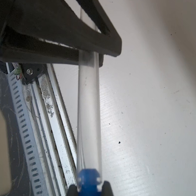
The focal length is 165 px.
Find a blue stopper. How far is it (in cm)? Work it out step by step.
Position in the image: (89, 192)
Edges: (78, 192), (101, 192)
Size in pixels = 101 − 78 = 23 px
Physical size ≈ 1.2 cm
Distance from the camera = focal length × physical size ÷ size in pixels = 165 × 1.2 ÷ 23 = 8.6 cm
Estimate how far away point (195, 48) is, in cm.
21.6
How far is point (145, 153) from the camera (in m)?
0.239
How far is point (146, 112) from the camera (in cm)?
24.2
